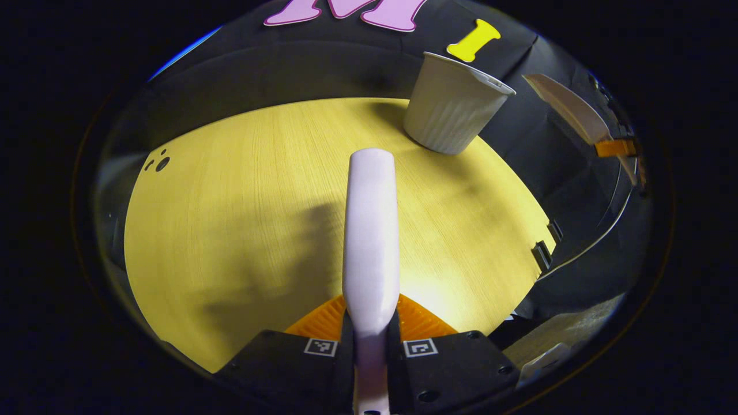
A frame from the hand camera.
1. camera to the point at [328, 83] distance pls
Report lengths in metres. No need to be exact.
0.38m
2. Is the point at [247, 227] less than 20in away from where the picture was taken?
yes
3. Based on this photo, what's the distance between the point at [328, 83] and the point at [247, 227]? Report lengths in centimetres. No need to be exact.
46cm
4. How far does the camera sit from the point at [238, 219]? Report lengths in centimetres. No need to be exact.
22cm
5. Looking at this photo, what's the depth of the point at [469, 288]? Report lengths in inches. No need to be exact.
10in
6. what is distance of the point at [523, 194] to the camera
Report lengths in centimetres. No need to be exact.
43cm
